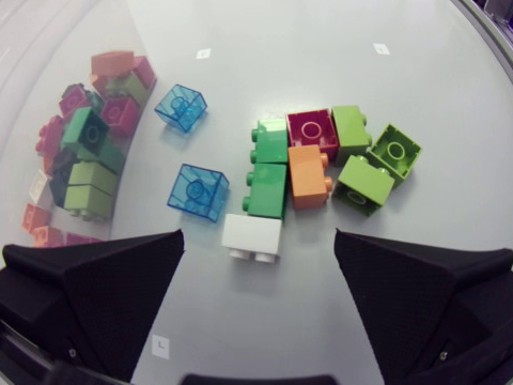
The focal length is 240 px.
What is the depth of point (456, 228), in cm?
13.6
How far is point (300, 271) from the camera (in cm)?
14.6
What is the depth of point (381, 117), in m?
0.180
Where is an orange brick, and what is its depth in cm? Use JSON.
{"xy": [312, 185], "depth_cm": 13.5}
